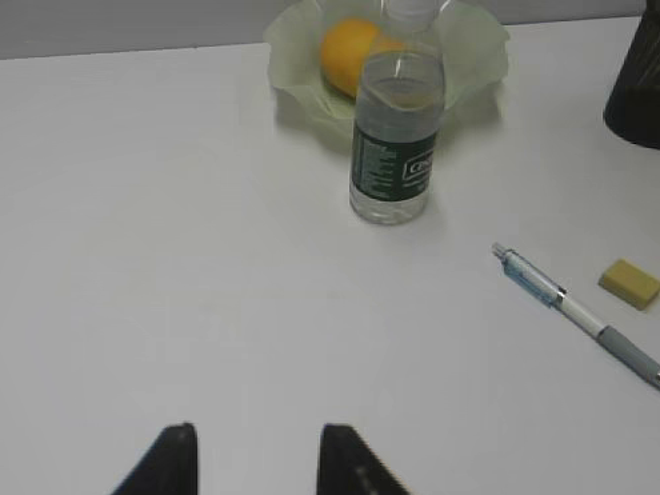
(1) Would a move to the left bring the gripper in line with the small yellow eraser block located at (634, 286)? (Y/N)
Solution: N
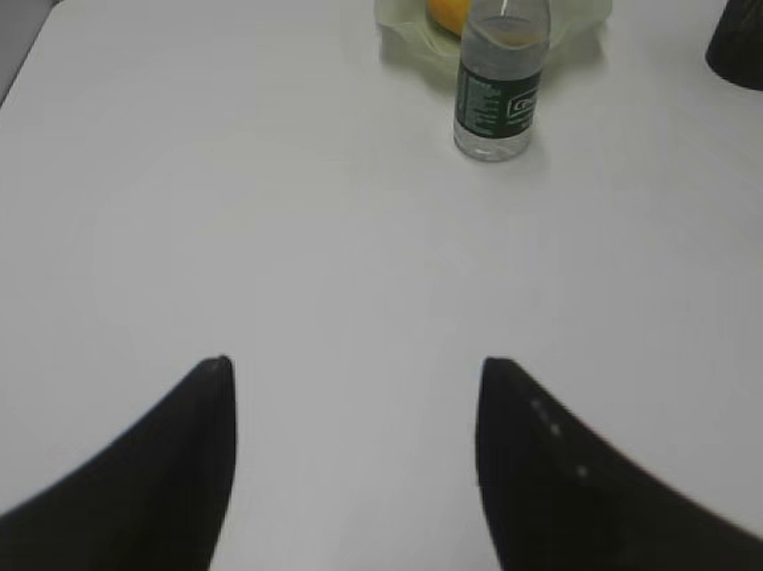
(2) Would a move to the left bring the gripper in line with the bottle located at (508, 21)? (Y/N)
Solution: N
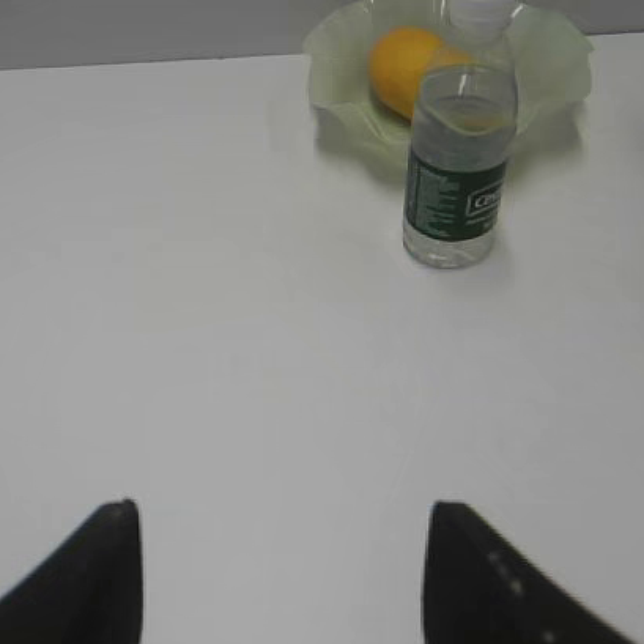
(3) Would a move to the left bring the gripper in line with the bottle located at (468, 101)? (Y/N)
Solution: N
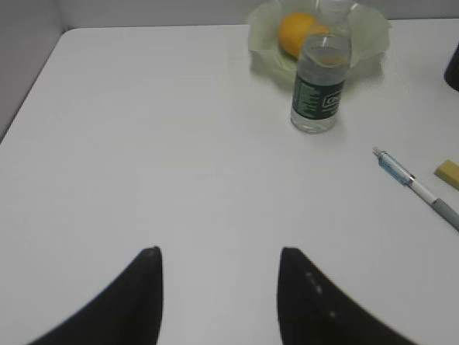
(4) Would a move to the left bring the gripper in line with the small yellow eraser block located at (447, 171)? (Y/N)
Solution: N
